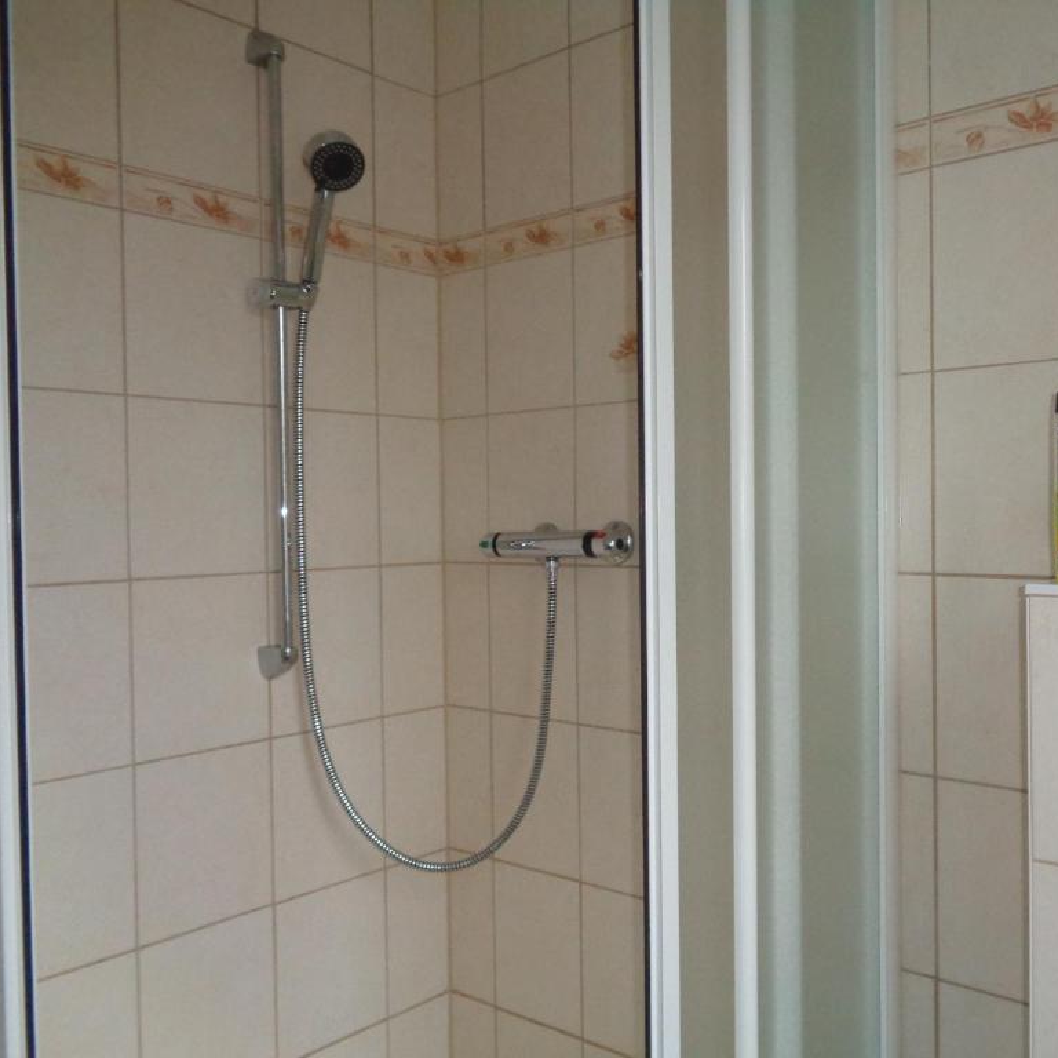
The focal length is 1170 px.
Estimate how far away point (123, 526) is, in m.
1.380
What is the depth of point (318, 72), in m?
1.637
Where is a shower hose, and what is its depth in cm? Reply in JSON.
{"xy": [313, 682], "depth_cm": 158.1}
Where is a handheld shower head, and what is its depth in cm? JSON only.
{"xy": [328, 181], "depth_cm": 155.9}
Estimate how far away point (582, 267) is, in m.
1.637
